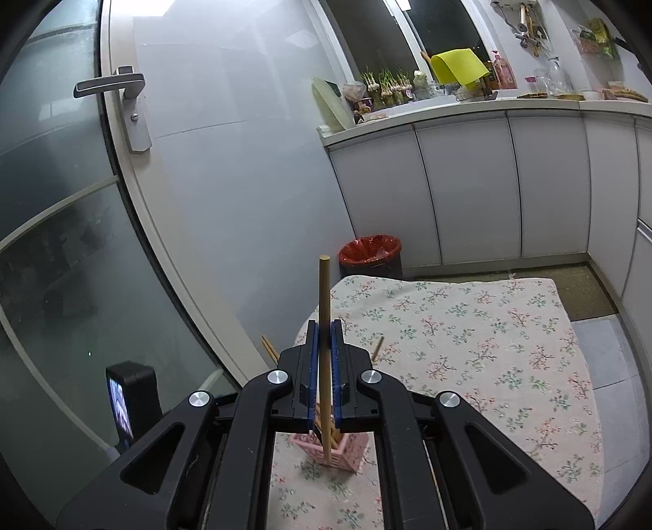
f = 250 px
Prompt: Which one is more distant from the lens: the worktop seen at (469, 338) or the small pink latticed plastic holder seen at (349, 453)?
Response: the worktop

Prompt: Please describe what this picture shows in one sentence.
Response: In a wide-angle view of a kitchen, a black two-fingered gripper holds a wooden stick upright at a pink holder containing other sticks, which stands on a surface covered with a floral cloth.

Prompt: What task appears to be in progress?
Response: The gripper appears to be placing a wooden stick into a pink holder or taking it out.

